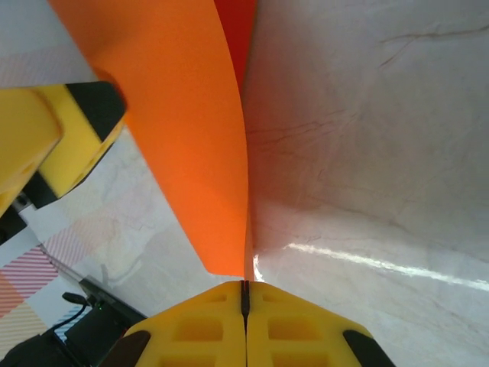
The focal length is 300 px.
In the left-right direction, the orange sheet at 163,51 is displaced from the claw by 0.029 meters left.
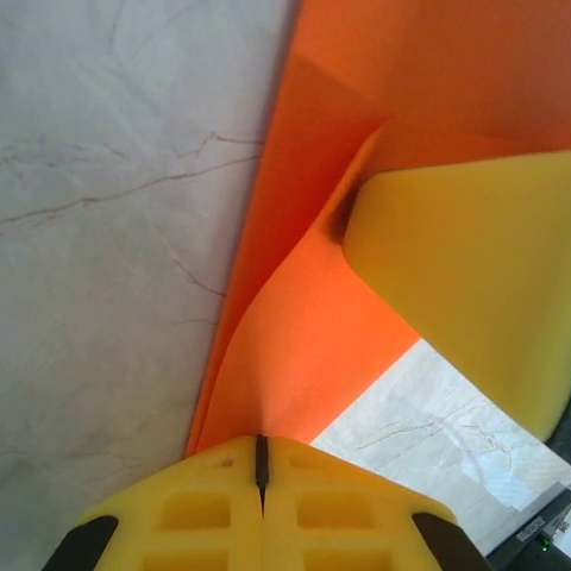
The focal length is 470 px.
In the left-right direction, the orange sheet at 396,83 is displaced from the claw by 0.021 meters right.
